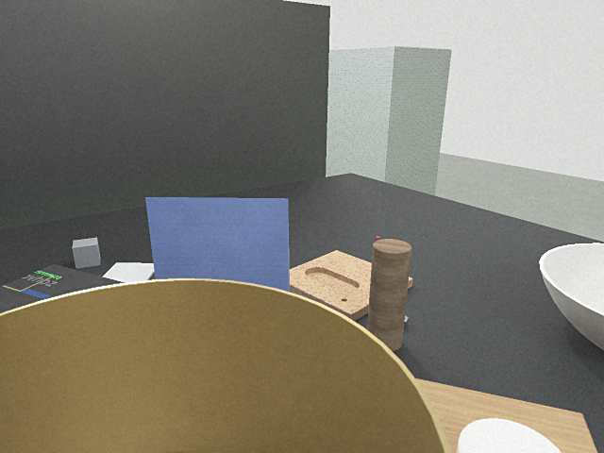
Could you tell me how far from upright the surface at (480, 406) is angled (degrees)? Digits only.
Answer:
90
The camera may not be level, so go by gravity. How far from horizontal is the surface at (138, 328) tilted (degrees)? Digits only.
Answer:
86
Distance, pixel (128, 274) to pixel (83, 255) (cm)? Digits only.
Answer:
6.1
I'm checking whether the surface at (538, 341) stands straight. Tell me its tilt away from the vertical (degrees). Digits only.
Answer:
90
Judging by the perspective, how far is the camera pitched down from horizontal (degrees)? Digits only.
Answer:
20
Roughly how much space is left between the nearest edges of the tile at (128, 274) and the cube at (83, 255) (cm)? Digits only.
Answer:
1.8
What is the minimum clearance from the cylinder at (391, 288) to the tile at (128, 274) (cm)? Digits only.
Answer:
23.0
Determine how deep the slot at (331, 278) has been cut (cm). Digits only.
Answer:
0.6
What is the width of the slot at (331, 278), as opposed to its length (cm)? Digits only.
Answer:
2.7
